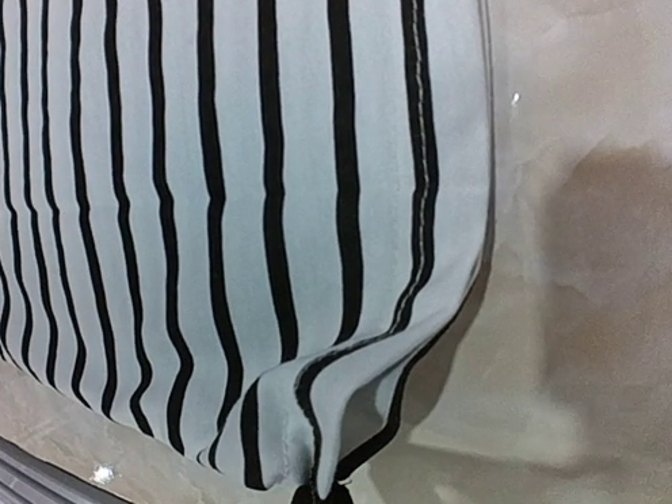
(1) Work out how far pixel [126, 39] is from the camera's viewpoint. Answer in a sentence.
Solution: It's roughly 11.9 centimeters from the lens.
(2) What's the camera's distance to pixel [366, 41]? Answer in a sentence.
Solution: Pixel [366, 41] sits about 9.5 centimeters away.
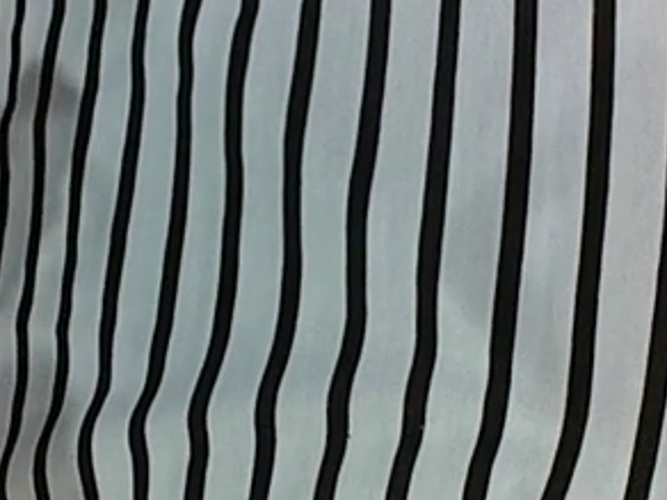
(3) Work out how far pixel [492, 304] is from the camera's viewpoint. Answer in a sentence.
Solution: It's roughly 17.7 centimeters from the lens.
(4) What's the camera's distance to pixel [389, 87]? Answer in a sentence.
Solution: Pixel [389, 87] sits about 19.0 centimeters away.
